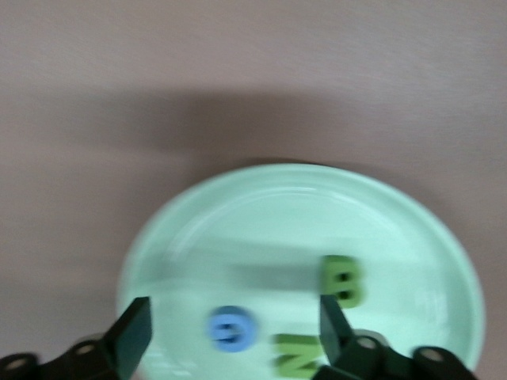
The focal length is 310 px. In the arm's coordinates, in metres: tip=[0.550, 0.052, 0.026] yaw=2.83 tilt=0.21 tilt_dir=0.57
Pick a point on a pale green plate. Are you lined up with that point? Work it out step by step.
Pale green plate: pixel (243, 241)
Going straight down, the gripper lands at: (242, 277)
Offset right in the picture ≈ 0.001 m
Offset up in the picture ≈ 0.026 m
Picture right, in the arm's axes = (cos(yaw), sin(yaw)) = (cos(2.83), sin(2.83)) = (-0.952, 0.307)
Picture up, in the arm's axes = (-sin(yaw), cos(yaw)) = (-0.307, -0.952)
Move = offset right · picture right + offset up · picture up = 0.001 · (-0.952, 0.307) + 0.026 · (-0.307, -0.952) = (-0.009, -0.024) m
Target = tip + move = (0.550, 0.052) + (-0.009, -0.024) = (0.541, 0.028) m
Length of the move = √((-0.009)² + (-0.024)²) = 0.026 m
Lined up (within 0.02 m)? 0.026 ≥ 0.02, so no
